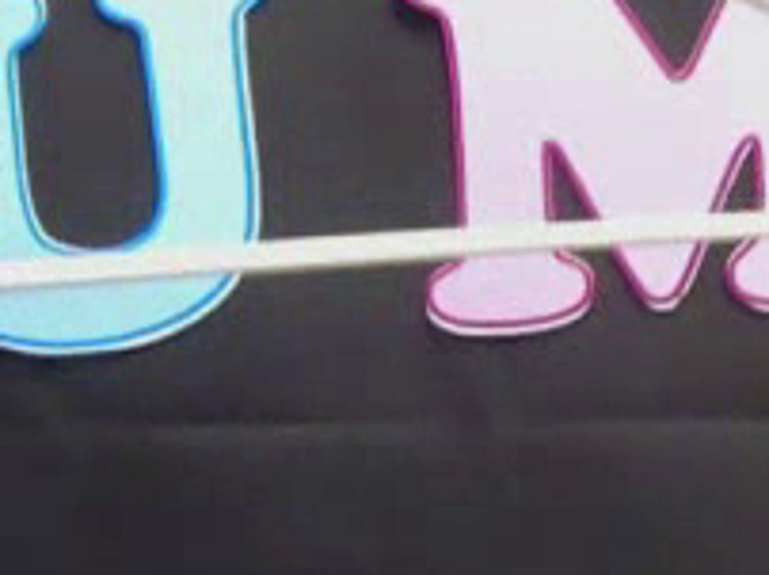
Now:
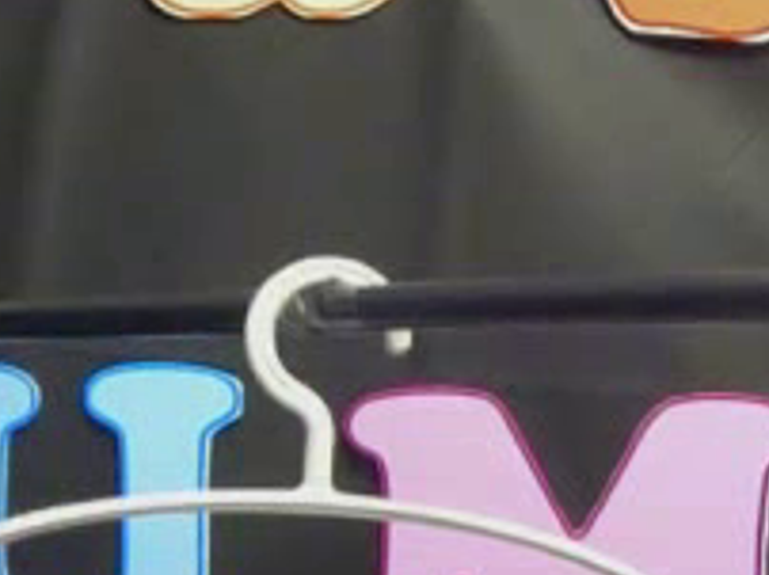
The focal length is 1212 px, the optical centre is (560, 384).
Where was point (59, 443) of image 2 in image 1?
[72, 51]
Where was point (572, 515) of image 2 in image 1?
[671, 63]
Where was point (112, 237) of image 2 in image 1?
out of view
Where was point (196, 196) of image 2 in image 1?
out of view
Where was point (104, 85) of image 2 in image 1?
out of view
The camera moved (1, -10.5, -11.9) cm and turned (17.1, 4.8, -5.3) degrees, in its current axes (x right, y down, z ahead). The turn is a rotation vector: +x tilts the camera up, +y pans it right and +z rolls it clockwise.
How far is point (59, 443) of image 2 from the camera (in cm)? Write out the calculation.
Match in image 1: (72, 51)
Lens distortion: too large to triangulate
Depth ≈ 90.7 cm
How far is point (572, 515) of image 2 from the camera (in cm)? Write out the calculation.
Match in image 1: (671, 63)
Lens distortion: too large to triangulate
Depth ≈ 92.7 cm
